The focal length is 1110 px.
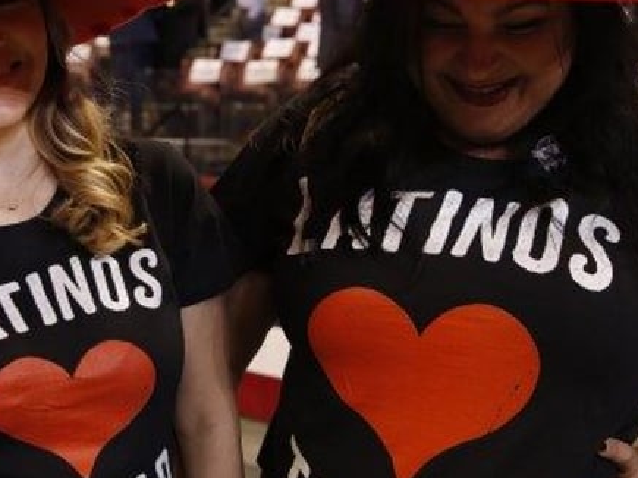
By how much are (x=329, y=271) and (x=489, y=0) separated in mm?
348

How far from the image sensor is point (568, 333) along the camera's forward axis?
3.87 feet

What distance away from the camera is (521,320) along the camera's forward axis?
1178 mm

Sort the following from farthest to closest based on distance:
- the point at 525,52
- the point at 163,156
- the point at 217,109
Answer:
the point at 217,109 > the point at 163,156 > the point at 525,52

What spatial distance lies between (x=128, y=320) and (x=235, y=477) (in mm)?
311

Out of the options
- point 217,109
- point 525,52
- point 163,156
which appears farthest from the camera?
point 217,109

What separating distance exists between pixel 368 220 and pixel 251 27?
9.97m

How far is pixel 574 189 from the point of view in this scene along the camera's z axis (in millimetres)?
1229

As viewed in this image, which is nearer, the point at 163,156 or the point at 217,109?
the point at 163,156

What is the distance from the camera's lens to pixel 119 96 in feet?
5.64

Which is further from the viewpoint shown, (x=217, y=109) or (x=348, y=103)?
(x=217, y=109)

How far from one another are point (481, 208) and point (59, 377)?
0.52 meters

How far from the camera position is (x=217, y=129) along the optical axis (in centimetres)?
861

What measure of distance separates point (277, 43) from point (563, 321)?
28.3ft

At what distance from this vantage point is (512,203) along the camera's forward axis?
1.22 metres

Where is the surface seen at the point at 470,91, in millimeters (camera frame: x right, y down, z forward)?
(164, -161, 1205)

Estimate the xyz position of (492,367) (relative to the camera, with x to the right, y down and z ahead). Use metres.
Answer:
(0.18, 0.13, 1.18)

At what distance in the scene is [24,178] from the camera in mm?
1373

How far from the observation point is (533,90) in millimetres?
1211

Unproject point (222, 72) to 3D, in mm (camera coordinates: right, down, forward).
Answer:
(-811, -1396, 9222)

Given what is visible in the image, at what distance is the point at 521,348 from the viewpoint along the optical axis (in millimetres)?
1181

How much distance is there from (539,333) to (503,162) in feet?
0.65
